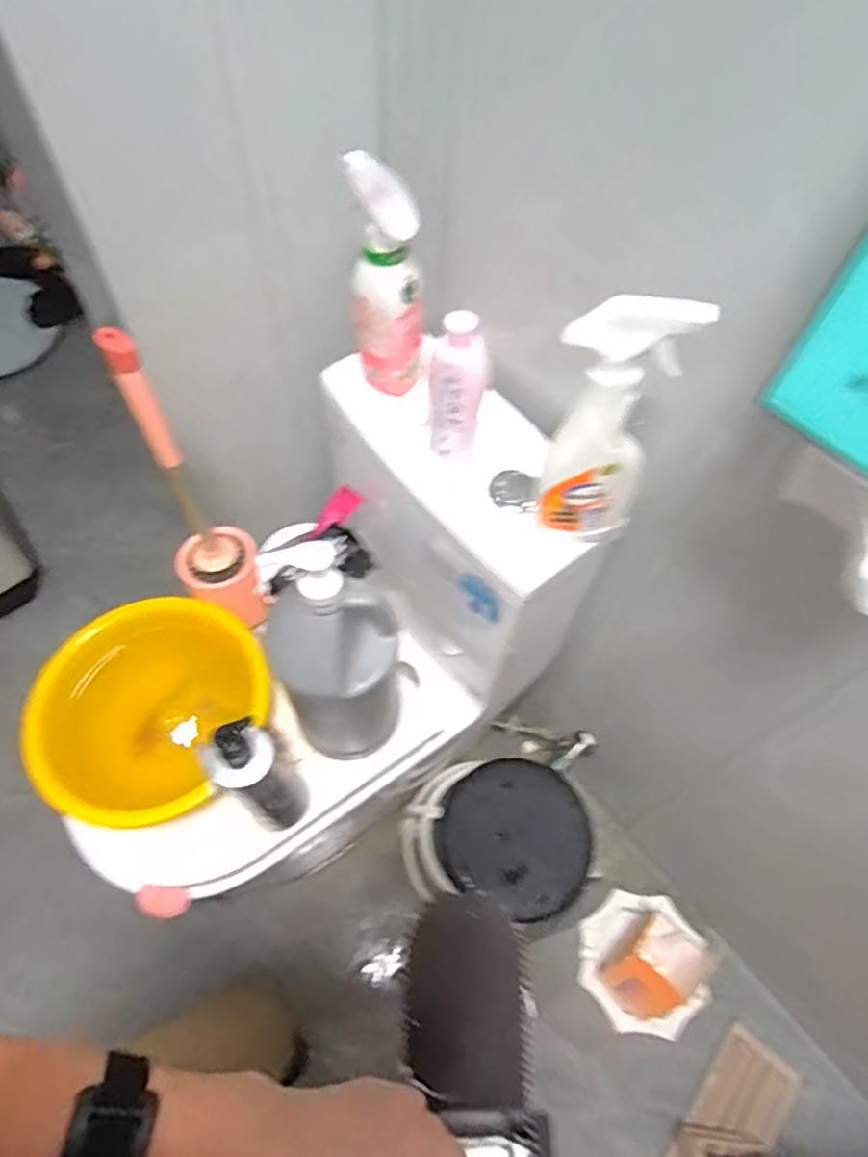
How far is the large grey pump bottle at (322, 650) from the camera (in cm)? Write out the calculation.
Edge pixels: (330, 563), (331, 758)
Real span ≈ 22.1 cm
Apparent span = √((331 − 330)² + (758 − 563)²) = 195 px
Focal length ≈ 650 px
Depth = focal length × real span ÷ apparent span = 650 × 22.1 ÷ 195 = 73.7 cm
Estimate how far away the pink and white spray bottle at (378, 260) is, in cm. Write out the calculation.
Edge pixels: (377, 158), (395, 396)
Real span ≈ 25.1 cm
Apparent span = √((395 − 377)² + (396 − 158)²) = 239 px
Depth = focal length × real span ÷ apparent span = 650 × 25.1 ÷ 239 = 68.3 cm
